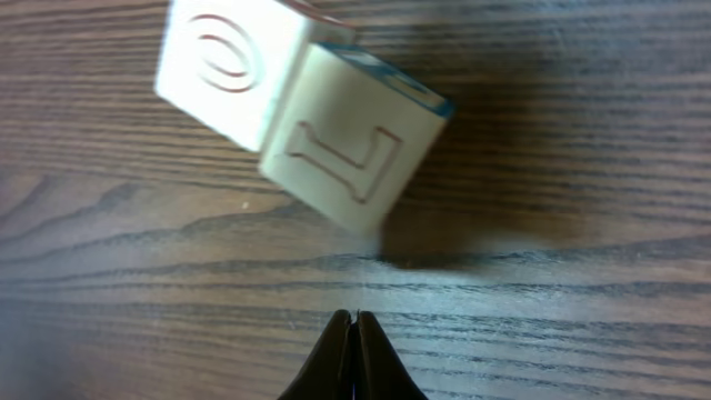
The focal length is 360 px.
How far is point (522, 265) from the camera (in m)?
0.098
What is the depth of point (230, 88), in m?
0.075
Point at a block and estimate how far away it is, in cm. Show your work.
Position in the image: (361, 122)
Edge pixels: (288, 98), (412, 173)
Span in pixels = √((412 − 288)² + (173 − 98)²) = 145 px
True span ≈ 2.9 cm
Distance = focal length × true span ÷ span in pixels = 360 × 2.9 ÷ 145 = 7.2 cm
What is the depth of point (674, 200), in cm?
8.2
